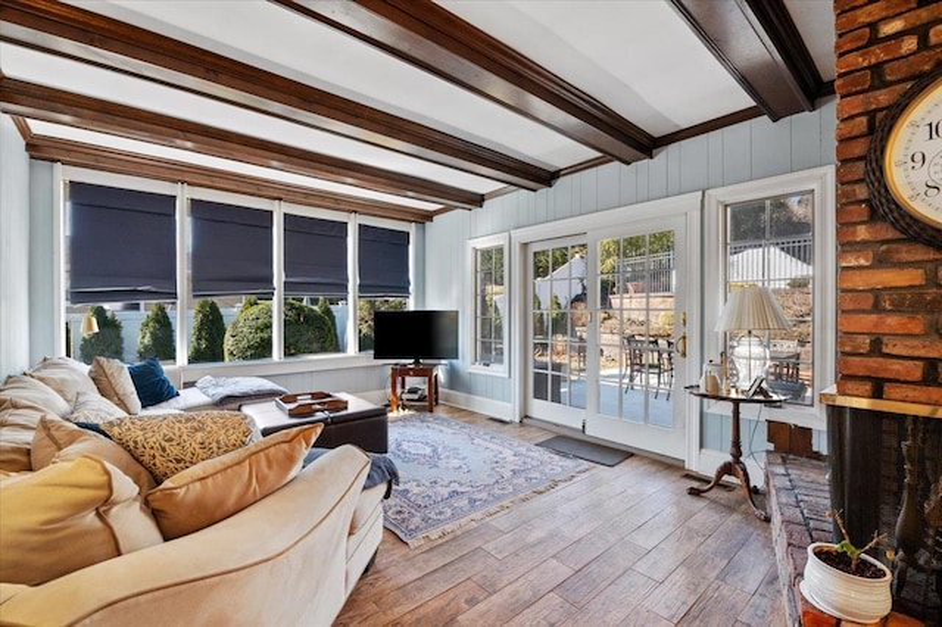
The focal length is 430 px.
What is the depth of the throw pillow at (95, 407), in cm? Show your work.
Edge pixels: (72, 410), (128, 415)
Actual size ≈ 27.8 cm
Size in the image = √((128 - 72)² + (415 - 410)²) = 56 px
Distance from the camera = focal length × actual size / size in the image = 430 × 27.8 / 56 = 213.5 cm
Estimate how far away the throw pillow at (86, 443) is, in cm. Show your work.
Edge pixels: (30, 452), (154, 480)
Actual size ≈ 36.9 cm
Size in the image = √((154 - 30)² + (480 - 452)²) = 127 px
Distance from the camera = focal length × actual size / size in the image = 430 × 36.9 / 127 = 124.9 cm
